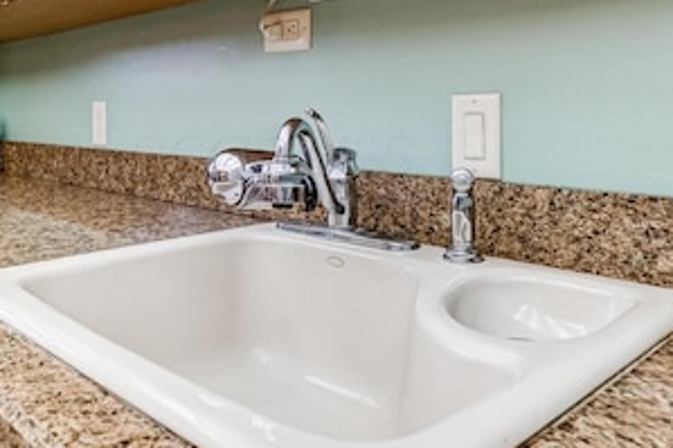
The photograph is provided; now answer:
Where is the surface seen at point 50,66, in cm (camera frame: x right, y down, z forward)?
(-84, -46, 177)

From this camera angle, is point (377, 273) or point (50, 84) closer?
point (377, 273)

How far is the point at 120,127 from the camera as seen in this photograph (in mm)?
1534

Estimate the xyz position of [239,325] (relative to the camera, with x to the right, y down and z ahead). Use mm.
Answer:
(-146, 145, 955)

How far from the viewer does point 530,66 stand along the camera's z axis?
2.78 ft

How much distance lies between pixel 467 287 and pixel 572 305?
0.36ft

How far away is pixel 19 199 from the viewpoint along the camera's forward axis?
54.6 inches

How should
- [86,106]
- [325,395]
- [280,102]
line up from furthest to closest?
[86,106]
[280,102]
[325,395]

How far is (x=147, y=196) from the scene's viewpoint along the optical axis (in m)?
1.42

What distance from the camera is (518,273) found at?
774mm

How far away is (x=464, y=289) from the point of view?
75cm

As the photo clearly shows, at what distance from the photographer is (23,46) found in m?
1.90

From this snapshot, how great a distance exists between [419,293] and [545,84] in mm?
333

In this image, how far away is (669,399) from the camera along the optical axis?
490mm

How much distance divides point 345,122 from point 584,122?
38cm

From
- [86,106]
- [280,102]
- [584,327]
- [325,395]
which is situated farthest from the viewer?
[86,106]

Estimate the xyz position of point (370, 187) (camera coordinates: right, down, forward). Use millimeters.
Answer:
(47, -59, 993)

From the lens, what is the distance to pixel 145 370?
0.46 meters

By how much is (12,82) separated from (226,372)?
5.03 ft

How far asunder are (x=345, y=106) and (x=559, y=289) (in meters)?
0.46

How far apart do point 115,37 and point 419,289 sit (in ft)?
3.74

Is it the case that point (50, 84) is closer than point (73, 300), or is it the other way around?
point (73, 300)

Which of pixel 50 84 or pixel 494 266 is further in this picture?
pixel 50 84
